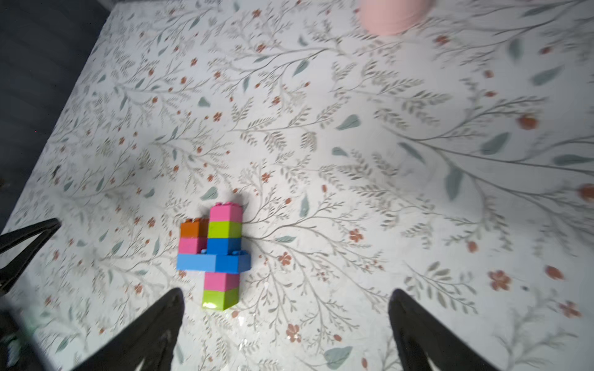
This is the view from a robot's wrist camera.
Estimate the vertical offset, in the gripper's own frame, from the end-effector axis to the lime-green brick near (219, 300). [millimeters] Move the gripper 140 millimeters down.
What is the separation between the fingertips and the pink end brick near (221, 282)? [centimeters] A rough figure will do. 19 centimeters in a straight line.
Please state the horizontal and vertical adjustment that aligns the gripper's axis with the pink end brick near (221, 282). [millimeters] Move 82 millimeters left and 126 millimeters down.
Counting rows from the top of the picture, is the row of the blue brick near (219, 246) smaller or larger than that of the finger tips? The row number is smaller for the blue brick near (219, 246).
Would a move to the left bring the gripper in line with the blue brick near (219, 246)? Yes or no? Yes
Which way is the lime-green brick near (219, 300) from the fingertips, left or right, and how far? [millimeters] For the lime-green brick near (219, 300): 83 millimeters left.
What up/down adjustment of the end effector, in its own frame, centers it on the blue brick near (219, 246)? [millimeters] The gripper should go 98 millimeters down.
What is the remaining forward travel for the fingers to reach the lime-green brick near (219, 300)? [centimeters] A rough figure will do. Roughly 10 centimeters.
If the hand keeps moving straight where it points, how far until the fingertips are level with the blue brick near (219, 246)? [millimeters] Looks like 138 millimeters.
